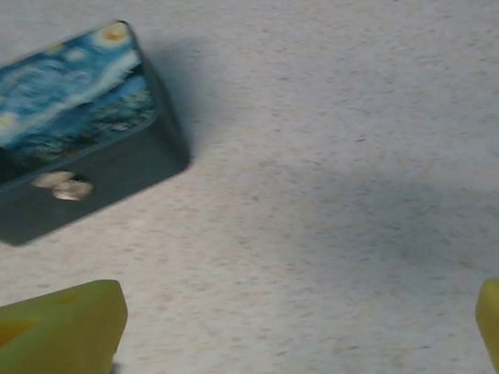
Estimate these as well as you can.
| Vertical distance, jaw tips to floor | 169 mm |
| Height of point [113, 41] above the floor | 76 mm |
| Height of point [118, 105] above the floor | 75 mm |
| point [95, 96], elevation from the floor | 75 mm |
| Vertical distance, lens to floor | 267 mm |
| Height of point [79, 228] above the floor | 0 mm |
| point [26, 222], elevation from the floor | 30 mm |
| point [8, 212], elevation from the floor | 49 mm |
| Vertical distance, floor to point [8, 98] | 75 mm |
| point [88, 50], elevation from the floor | 76 mm |
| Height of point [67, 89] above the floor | 76 mm |
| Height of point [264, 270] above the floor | 0 mm |
